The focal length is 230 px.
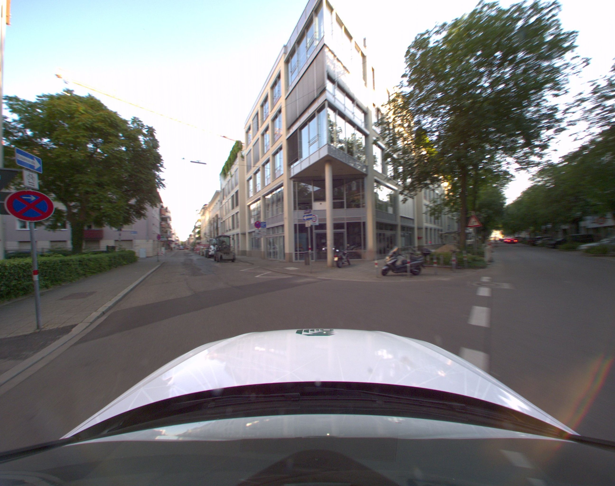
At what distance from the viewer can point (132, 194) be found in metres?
20.1

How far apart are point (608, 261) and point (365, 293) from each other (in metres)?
20.5

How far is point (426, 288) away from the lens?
7.80 meters

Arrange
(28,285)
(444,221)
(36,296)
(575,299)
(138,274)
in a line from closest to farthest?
(575,299), (28,285), (36,296), (138,274), (444,221)

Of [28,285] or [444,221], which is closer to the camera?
[28,285]

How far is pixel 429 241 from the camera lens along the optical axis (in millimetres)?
33515

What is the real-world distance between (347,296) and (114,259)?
18.4 metres

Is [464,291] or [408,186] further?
[408,186]

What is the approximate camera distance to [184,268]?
55.2ft

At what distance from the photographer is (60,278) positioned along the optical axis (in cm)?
931

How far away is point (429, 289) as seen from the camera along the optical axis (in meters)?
7.52

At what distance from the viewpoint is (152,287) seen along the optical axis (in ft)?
31.0

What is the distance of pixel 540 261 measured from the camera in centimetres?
1538

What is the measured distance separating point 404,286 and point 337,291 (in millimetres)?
2581

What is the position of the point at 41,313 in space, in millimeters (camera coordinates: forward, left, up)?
(5751, 6753, -1765)

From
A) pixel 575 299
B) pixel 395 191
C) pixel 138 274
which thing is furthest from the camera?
pixel 395 191

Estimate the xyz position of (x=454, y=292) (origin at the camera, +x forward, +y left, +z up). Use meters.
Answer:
(7.03, -4.35, -1.52)

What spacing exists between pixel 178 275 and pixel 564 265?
21826 mm

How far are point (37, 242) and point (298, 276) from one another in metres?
39.8

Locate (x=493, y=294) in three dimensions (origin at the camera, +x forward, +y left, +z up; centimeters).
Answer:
(649, -513, -148)

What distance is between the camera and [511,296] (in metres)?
6.23

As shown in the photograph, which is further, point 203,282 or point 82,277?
point 82,277

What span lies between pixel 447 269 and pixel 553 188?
1080 inches
